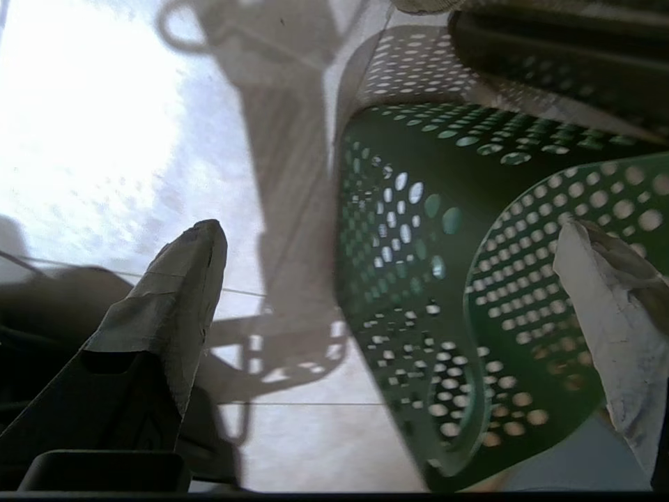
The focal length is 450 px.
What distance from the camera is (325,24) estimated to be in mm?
490

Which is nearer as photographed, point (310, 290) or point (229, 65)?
point (229, 65)

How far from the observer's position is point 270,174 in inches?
21.53

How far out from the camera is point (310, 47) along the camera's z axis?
49.6cm

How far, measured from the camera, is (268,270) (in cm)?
60.9

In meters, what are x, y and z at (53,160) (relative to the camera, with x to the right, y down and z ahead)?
(-0.278, -0.090, 0.455)

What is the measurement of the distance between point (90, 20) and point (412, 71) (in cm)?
34.6

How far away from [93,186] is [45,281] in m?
0.123

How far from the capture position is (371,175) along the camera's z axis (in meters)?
0.500

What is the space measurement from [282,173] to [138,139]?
162mm

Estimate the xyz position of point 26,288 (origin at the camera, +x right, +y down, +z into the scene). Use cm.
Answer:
(-33.5, 4.2, 50.2)

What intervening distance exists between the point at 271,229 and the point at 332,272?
0.383 feet

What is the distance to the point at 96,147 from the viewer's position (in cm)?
46.4

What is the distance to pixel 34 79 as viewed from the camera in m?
0.419

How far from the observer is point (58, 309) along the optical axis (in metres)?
0.525

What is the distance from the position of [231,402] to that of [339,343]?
0.617 feet

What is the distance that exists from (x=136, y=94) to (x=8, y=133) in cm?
11.9

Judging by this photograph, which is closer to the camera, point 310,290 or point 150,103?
point 150,103

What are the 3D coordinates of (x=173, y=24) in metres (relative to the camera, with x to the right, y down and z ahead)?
(-0.155, -0.219, 0.439)

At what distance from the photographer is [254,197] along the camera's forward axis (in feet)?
1.813
